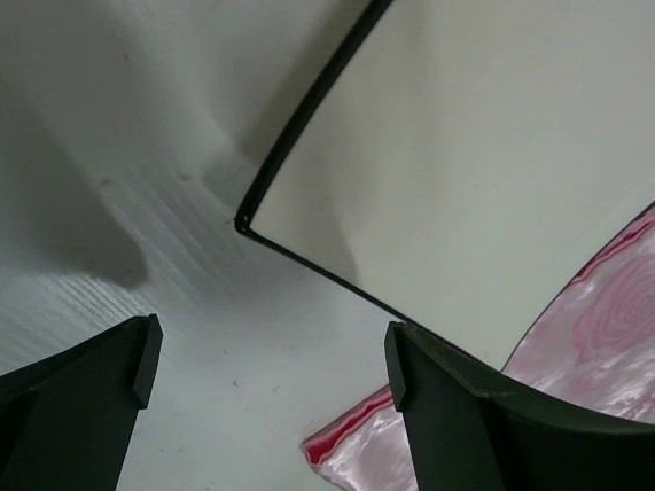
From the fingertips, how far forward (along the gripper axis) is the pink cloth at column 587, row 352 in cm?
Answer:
10.8 cm
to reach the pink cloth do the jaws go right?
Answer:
yep
